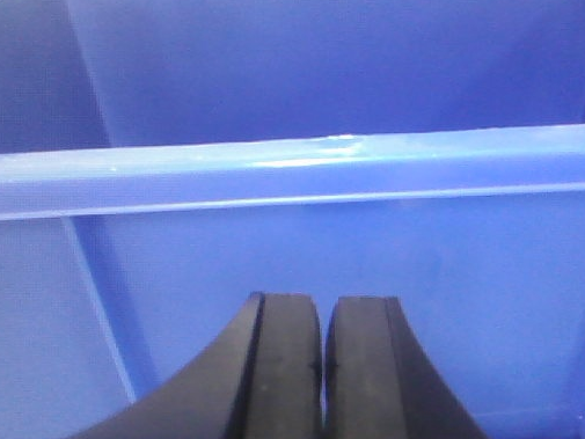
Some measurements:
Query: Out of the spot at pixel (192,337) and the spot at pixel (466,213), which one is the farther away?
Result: the spot at pixel (192,337)
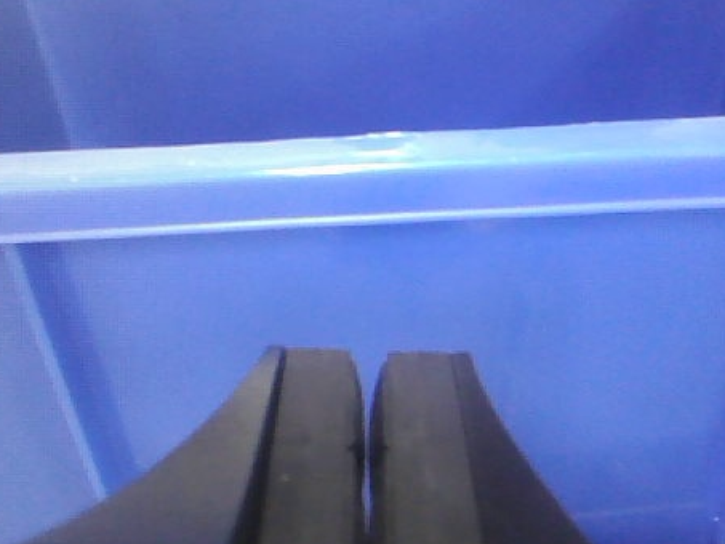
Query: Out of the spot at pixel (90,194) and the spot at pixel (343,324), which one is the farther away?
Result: the spot at pixel (343,324)
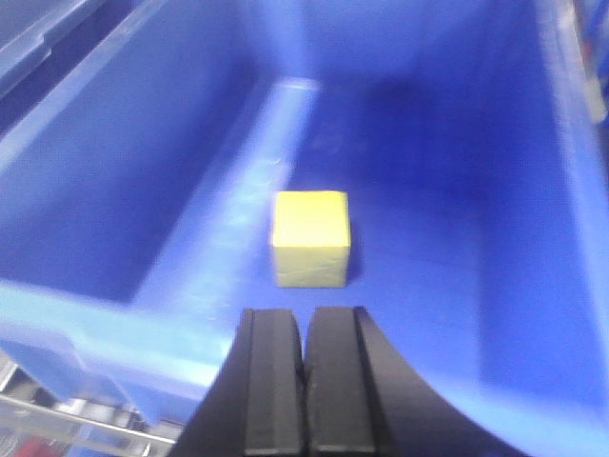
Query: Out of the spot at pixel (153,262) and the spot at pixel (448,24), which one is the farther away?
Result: the spot at pixel (448,24)
